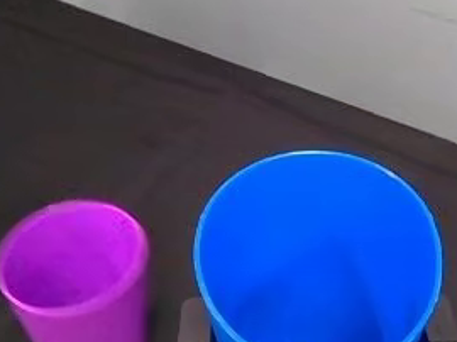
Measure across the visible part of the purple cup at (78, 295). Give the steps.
True size ≈ 6.1 cm
Edges: (4, 293), (146, 298)
Size in the image = √((146 − 4)² + (298 − 293)²) = 142 px
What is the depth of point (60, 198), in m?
0.44
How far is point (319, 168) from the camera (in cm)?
17.3
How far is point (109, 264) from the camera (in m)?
0.33
